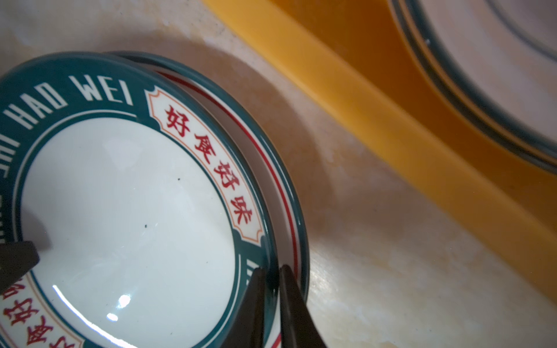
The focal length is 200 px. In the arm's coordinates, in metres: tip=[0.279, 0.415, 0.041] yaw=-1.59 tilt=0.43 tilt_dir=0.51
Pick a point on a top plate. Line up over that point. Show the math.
Top plate: pixel (126, 211)
Going straight down, the gripper lands at: (269, 277)
Offset right in the image: about -0.089 m
Offset up in the image: about 0.022 m
Image right, in the arm's axes = (cos(yaw), sin(yaw)) = (cos(-1.59), sin(-1.59)) = (-0.019, -1.000)
Image up, in the arm's axes = (-sin(yaw), cos(yaw)) = (1.000, -0.019)
Move = offset right * image right + offset up * image up = -0.089 * (-0.019, -1.000) + 0.022 * (1.000, -0.019) = (0.024, 0.089) m
Target = tip + move = (0.279, 0.415) + (0.024, 0.089) = (0.303, 0.504) m
Distance to move = sqrt(0.024^2 + 0.089^2) = 0.092 m
Lined up before moving (within 0.02 m)? 0.092 >= 0.02, so no
